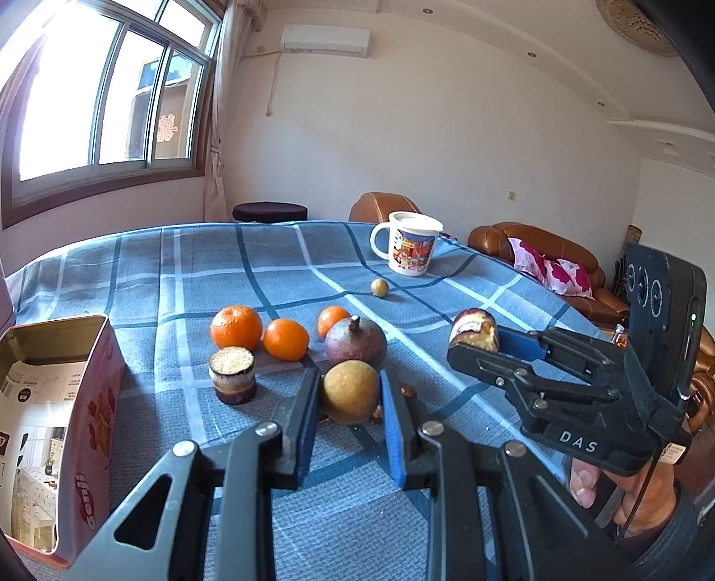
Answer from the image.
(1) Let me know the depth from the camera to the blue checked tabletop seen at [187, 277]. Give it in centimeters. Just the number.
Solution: 32.7
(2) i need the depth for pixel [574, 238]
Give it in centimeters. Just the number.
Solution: 271.7
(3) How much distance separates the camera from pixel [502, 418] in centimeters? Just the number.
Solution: 18.7
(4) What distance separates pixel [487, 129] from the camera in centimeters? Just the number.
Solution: 219.5
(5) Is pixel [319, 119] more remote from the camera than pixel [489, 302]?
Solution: yes
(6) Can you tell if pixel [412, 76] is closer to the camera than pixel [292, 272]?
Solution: no
